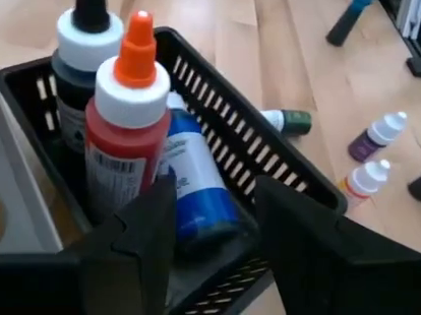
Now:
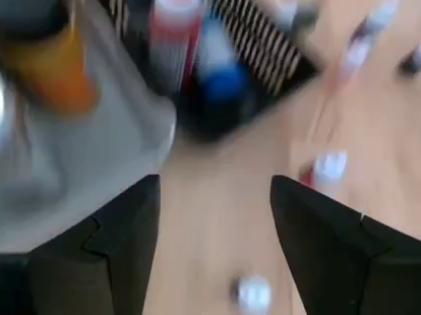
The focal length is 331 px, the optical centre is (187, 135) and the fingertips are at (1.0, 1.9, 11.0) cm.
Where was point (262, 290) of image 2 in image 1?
out of view
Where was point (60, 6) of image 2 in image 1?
out of view
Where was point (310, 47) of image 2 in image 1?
[310, 165]
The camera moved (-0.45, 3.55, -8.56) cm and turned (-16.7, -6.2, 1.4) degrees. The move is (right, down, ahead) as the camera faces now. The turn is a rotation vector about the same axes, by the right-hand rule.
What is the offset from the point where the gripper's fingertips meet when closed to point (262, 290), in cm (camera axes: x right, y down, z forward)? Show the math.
Match in image 1: out of view, so can't triangulate
Depth by eye ≈ 19.3 cm
Right of the camera = (x - centre x) · depth / focal length = (262 - 187) · 19.3 / 331 = 4.4 cm
Down from the camera = (y - centre y) · depth / focal length = (290 - 135) · 19.3 / 331 = 9.0 cm
Offset = (right, down, depth) - fingertips = (4.4, 9.0, 19.3) - (1.0, 1.9, 11.0) = (3.4, 7.1, 8.3) cm
Between the fingers? no
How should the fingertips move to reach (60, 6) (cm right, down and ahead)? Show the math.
Match in image 1: out of view, so can't triangulate
Depth by eye ≈ 17.1 cm
Right of the camera = (x - centre x) · depth / focal length = (60 - 187) · 17.1 / 331 = -6.6 cm
Down from the camera = (y - centre y) · depth / focal length = (6 - 135) · 17.1 / 331 = -6.7 cm
Offset = (right, down, depth) - fingertips = (-6.6, -6.7, 17.1) - (1.0, 1.9, 11.0) = (-7.6, -8.6, 6.1) cm
Between the fingers? no
